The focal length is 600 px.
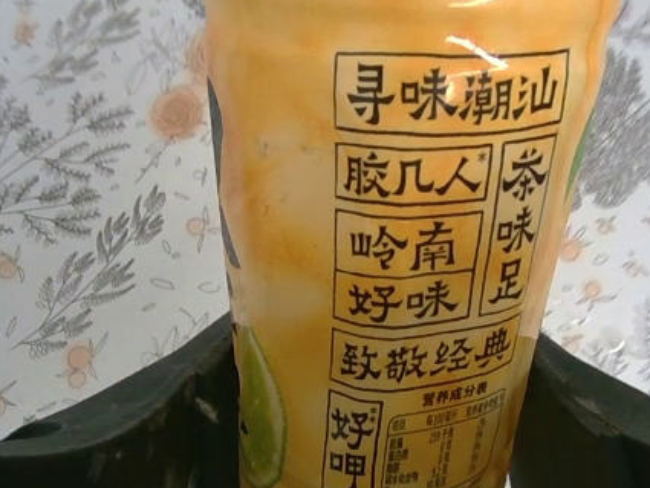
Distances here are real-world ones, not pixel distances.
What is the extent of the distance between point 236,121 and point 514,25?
0.036 meters

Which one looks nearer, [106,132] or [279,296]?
[279,296]

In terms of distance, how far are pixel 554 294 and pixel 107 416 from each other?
287mm

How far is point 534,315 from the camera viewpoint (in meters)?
0.090

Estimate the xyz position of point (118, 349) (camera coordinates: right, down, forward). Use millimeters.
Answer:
(-107, 55, 320)

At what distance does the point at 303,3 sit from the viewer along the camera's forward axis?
2.66 inches

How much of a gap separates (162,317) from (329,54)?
275mm

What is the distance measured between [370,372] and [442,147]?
33 millimetres

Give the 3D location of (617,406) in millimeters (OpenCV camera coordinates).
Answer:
(42, 24, 83)

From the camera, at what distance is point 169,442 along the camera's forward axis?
8.1 cm

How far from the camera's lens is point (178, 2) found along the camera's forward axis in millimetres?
348

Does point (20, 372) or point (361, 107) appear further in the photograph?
point (20, 372)

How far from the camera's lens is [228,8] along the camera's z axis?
74mm

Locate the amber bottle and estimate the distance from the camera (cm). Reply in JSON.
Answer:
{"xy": [409, 181], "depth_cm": 7.1}

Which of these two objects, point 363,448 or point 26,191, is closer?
point 363,448

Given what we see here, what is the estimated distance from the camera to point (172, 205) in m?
0.331

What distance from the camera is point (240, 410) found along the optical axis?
0.105m

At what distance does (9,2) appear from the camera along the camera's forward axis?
0.349 m
